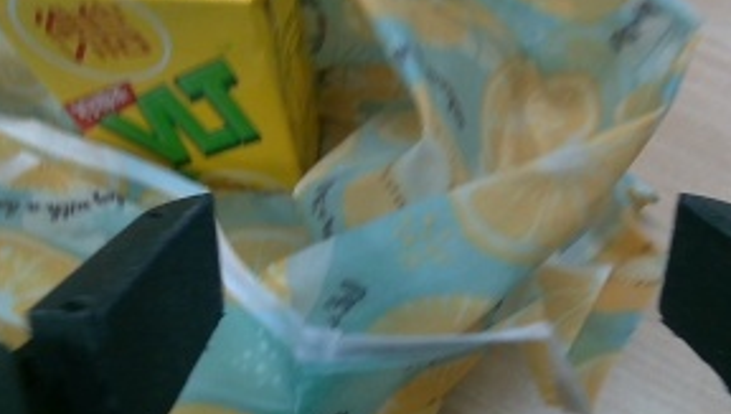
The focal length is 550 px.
depth at the carton at (163, 59) (inches) = 5.4
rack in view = N
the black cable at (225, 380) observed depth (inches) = black cable not visible
camera range to pixel (229, 153) (inches) = 6.7
